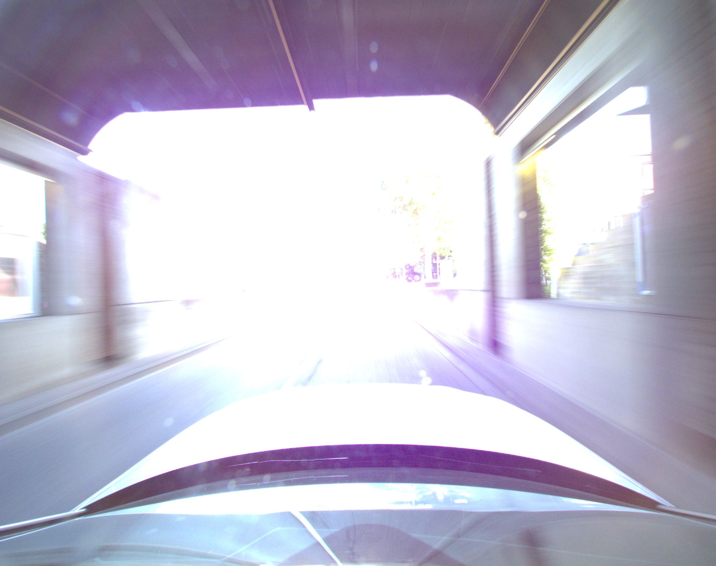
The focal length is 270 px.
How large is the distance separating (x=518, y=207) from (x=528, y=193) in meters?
0.26

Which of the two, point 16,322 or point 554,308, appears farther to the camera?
point 16,322

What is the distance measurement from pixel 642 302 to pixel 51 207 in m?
7.80

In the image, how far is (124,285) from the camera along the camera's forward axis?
542cm

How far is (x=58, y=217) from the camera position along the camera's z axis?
4323 mm

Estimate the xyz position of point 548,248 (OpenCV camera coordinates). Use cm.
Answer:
(303, -52, 438)

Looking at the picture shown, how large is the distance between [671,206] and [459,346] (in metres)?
4.31

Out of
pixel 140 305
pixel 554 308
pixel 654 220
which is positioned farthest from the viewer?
pixel 140 305

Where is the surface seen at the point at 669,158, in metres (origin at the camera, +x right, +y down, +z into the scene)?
(2.46, -0.97, 2.15)

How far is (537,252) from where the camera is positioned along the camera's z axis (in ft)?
13.9

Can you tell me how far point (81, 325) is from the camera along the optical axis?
4.57 m

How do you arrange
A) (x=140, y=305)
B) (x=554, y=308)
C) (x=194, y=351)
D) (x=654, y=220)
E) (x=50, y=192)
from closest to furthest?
(x=654, y=220), (x=554, y=308), (x=50, y=192), (x=140, y=305), (x=194, y=351)

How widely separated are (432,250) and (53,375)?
2306 cm

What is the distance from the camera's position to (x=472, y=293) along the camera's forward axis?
591cm

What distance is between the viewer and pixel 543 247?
166 inches

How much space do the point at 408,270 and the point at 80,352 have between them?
164 feet

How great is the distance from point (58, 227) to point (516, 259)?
292 inches

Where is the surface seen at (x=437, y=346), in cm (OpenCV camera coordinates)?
(181, 158, 656)

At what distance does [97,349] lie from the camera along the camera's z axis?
494 cm

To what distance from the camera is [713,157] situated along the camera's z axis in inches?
71.7

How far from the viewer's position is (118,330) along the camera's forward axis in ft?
17.7

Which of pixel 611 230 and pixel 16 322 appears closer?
pixel 611 230

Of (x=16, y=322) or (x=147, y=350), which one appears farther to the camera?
(x=147, y=350)
